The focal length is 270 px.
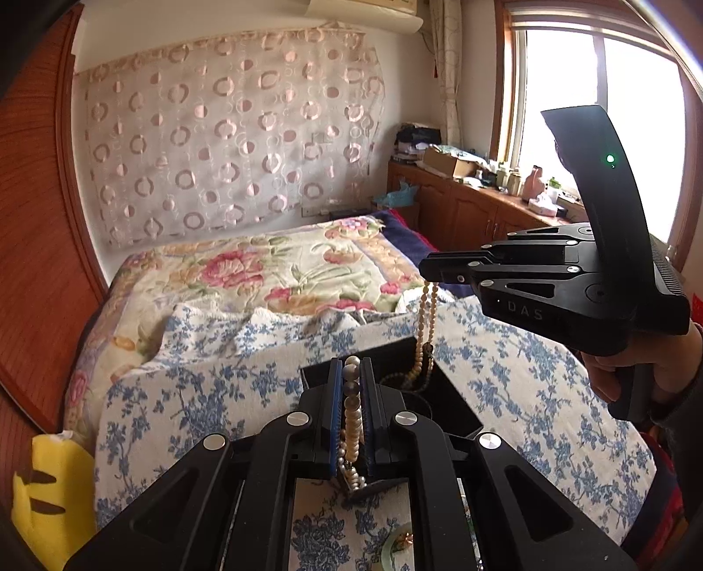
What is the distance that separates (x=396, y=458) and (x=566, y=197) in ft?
5.985

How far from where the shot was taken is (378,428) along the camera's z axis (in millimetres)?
75

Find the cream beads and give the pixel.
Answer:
[420, 330]

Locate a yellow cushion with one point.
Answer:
(48, 496)

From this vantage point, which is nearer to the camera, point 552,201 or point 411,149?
point 552,201

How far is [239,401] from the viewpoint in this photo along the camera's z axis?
10.76 inches

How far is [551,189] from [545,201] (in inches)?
7.75

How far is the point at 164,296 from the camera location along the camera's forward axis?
852mm

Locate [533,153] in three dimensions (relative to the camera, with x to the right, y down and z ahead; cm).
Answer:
(129.3, -103.7, 138.7)

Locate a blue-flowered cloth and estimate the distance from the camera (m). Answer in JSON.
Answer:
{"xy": [527, 374], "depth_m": 0.309}

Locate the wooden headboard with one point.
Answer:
(40,246)

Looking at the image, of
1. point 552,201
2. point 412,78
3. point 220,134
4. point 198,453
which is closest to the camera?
point 198,453

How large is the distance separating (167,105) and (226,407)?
6.463 feet

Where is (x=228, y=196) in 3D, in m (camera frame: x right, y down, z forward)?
(-0.893, -0.744, 1.720)

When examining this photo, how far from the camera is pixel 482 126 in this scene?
1537 mm

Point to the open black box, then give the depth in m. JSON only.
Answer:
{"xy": [453, 409], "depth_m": 0.232}

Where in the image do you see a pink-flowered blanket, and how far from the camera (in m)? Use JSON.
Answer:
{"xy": [273, 272], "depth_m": 1.025}

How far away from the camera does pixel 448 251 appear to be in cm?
172.0

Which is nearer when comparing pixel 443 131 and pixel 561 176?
pixel 561 176

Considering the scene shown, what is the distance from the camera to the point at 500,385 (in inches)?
11.66

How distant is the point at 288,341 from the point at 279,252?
568 millimetres

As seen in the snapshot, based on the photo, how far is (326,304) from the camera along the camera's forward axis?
858mm

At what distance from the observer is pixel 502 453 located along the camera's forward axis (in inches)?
2.17
